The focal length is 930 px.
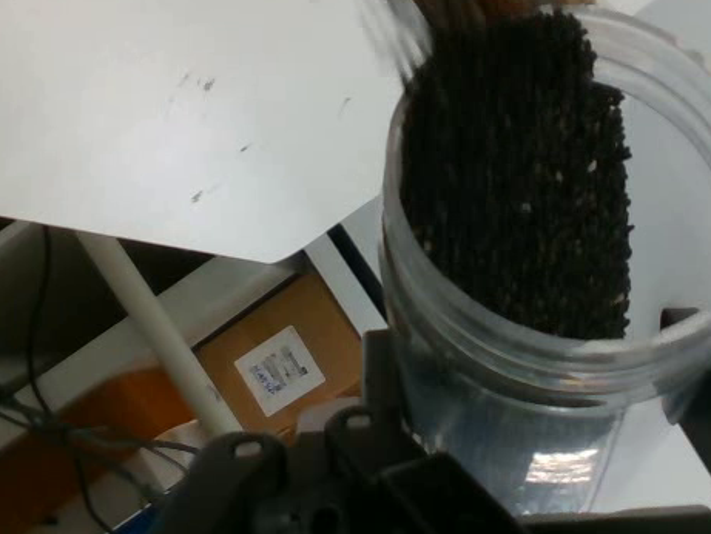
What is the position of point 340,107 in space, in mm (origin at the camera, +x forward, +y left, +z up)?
(549, 9, 94)

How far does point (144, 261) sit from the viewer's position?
1.294 m

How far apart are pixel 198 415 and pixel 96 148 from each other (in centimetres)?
79.1

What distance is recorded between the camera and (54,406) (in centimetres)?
127.4

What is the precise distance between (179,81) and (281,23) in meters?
0.051

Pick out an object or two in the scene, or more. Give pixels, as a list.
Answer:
- jar (511, 412)

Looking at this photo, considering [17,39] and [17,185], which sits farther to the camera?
[17,185]

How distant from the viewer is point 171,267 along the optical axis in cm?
128.5

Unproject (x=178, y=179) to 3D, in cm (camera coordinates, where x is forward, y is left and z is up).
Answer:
(50.1, 9.5, 4.7)

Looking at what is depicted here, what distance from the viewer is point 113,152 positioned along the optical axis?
0.425 m

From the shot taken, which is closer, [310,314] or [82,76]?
[82,76]

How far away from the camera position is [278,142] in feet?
1.779

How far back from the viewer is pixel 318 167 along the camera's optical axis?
633mm

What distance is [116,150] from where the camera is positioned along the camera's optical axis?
0.424m

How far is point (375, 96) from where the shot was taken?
569 millimetres

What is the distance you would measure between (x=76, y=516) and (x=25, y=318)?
0.933 feet

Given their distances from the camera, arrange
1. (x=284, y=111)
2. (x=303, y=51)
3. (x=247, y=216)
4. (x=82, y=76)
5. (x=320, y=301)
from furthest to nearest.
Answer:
1. (x=320, y=301)
2. (x=247, y=216)
3. (x=284, y=111)
4. (x=303, y=51)
5. (x=82, y=76)

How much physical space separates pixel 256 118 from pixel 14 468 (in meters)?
0.971
